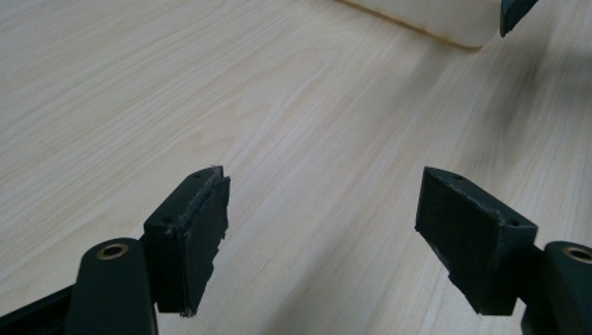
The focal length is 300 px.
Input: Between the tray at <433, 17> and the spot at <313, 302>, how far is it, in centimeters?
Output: 27 cm
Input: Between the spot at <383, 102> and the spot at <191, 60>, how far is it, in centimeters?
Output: 17 cm
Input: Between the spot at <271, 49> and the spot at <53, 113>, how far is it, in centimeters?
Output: 18 cm
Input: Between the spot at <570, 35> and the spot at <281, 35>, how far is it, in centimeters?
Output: 30 cm
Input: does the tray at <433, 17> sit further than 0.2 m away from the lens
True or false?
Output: True
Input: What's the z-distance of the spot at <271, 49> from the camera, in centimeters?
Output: 27 cm
